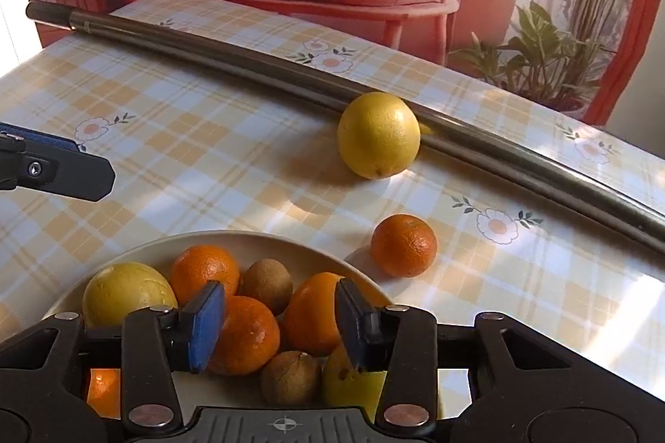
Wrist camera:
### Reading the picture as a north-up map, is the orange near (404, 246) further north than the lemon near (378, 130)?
no

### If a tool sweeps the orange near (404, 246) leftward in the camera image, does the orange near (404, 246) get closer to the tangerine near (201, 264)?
yes

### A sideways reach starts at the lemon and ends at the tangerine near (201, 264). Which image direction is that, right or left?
left

